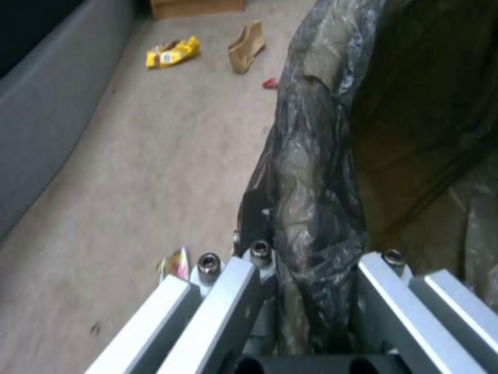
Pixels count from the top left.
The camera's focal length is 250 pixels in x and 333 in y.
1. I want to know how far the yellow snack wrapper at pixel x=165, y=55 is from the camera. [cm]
About 86.0 centimeters.
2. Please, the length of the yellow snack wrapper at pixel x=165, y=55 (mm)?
About 188 millimeters.
